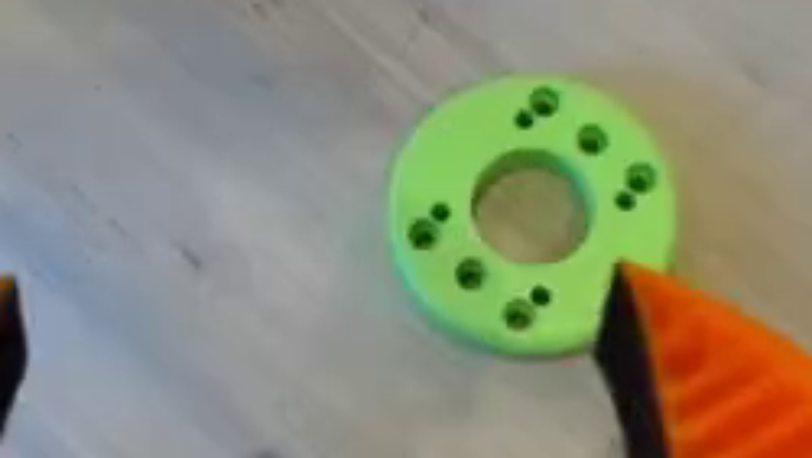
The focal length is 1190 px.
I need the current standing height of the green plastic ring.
2.0 cm.
